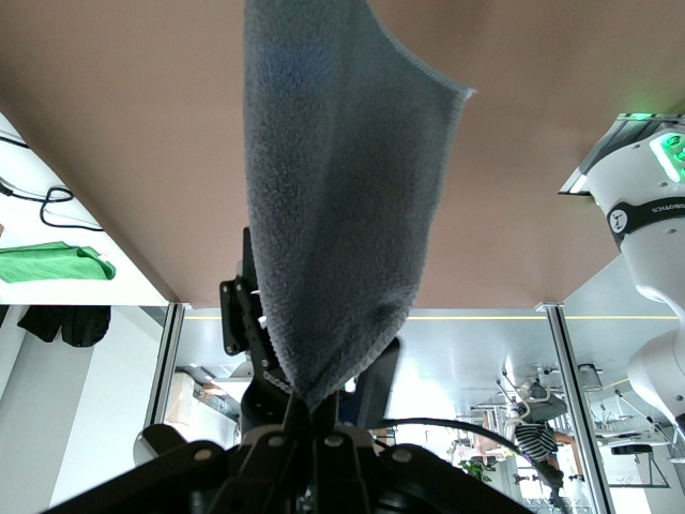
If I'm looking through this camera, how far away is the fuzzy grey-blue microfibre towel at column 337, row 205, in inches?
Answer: Approximately 6.2in.
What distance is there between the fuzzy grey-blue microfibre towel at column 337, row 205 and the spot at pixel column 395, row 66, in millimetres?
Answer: Approximately 61mm.
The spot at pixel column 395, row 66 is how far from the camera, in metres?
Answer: Approximately 0.165m.
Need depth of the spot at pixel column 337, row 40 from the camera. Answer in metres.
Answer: Approximately 0.152m.
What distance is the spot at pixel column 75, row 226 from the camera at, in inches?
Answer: Approximately 34.1in.
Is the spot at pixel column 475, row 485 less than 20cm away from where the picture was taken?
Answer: Yes.
